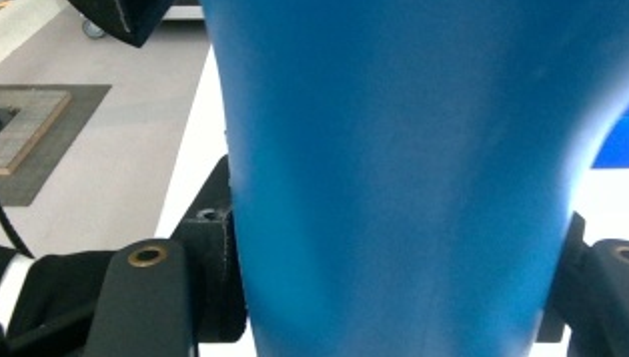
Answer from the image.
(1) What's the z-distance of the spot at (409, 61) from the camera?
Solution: 4.2cm.
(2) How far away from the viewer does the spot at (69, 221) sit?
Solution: 108.8cm.
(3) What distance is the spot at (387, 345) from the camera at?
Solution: 6.9cm.
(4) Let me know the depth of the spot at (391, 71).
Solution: 4.3cm.
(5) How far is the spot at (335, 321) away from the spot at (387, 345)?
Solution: 0.9cm.
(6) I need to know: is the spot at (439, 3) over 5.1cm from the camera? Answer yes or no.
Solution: No.
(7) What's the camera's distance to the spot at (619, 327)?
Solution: 5.9cm.
